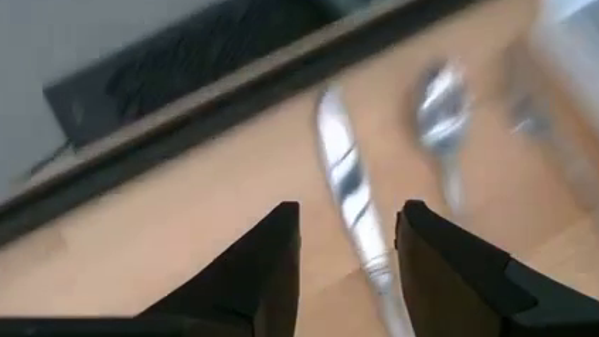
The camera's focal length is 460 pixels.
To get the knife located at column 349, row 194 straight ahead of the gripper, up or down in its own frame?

down

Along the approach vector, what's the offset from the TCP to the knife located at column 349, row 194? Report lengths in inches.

6.1 in

